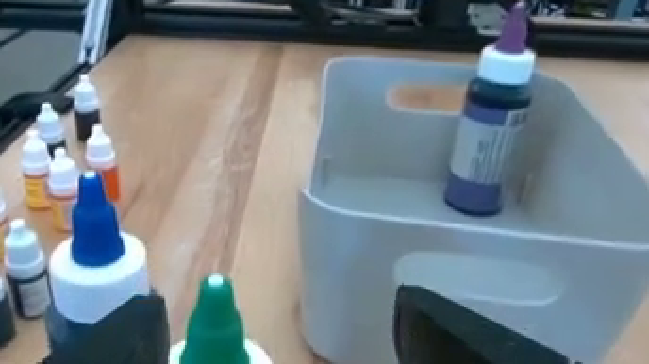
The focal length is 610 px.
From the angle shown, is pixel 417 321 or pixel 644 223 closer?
pixel 417 321

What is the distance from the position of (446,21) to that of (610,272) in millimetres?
517

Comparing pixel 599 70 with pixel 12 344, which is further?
pixel 599 70

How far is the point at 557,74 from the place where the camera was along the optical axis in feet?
2.16

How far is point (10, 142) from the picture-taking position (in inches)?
16.96

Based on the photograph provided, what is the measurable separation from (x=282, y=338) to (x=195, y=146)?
0.21 meters

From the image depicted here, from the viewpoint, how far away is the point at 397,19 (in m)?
0.74

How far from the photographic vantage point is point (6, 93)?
259.6cm

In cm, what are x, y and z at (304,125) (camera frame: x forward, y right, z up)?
(49.7, -1.8, 4.5)

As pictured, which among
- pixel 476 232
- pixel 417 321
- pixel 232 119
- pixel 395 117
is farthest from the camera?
pixel 232 119

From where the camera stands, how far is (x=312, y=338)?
0.878 ft

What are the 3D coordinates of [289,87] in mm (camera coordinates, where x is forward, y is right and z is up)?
(570, -34, 87)

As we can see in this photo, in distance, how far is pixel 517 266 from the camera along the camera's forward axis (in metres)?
0.23

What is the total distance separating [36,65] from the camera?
9.622 feet

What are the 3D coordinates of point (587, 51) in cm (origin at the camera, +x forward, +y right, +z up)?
(70.9, 27.6, 13.8)

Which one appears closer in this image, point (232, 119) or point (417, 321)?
point (417, 321)

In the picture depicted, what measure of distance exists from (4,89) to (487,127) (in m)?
2.79

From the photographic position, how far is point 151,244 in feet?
1.09

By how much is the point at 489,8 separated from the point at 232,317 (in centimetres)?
64.4

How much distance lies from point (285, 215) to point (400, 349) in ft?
0.88

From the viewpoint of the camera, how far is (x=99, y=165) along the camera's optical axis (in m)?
0.35

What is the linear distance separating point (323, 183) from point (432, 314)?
0.30 metres

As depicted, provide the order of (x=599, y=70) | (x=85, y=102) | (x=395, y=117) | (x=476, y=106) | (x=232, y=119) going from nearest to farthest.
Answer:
(x=476, y=106), (x=395, y=117), (x=85, y=102), (x=232, y=119), (x=599, y=70)
